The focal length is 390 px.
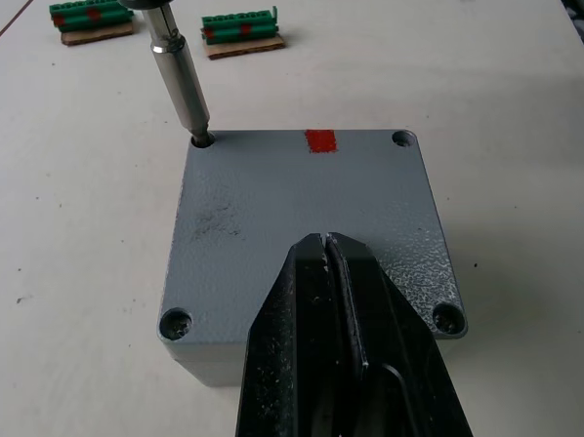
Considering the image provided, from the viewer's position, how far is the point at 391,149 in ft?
0.42

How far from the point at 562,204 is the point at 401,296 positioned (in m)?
0.16

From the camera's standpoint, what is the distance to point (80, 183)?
7.28 inches

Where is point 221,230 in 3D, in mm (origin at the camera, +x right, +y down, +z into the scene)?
(-20, 4, 110)

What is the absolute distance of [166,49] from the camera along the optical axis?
95 mm

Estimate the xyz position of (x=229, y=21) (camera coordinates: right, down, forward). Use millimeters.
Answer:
(-38, -120, 232)

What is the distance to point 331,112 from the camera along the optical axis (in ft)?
0.71

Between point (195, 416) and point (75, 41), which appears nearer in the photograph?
point (195, 416)

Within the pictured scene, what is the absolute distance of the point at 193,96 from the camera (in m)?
0.10

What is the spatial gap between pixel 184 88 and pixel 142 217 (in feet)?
0.30

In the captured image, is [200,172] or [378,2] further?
[378,2]

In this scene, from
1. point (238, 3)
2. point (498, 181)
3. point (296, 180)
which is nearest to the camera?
point (296, 180)

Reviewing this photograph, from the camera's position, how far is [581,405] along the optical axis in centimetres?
14.0

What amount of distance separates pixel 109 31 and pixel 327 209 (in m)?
0.22

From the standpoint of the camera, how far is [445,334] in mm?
96

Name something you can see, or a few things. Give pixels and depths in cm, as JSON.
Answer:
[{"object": "lid", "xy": [308, 221], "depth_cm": 11.2}]

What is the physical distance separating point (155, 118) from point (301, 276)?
16.7 cm

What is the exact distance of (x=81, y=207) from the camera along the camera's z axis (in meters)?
0.18
